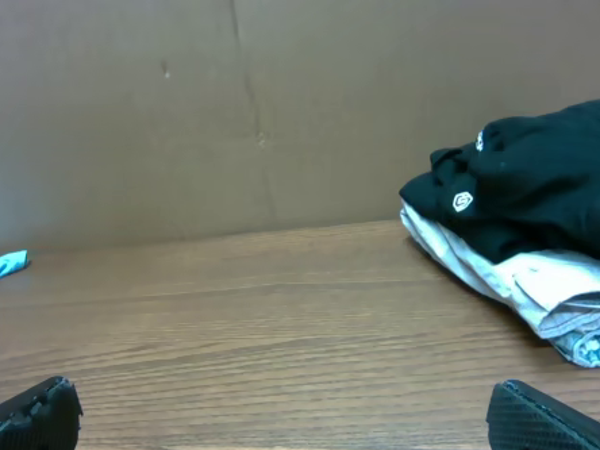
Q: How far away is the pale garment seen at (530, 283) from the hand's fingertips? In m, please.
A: Close to 0.303 m.
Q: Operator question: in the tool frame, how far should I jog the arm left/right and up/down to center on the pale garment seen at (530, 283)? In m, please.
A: Move 0.187 m to the right and 0.096 m down.
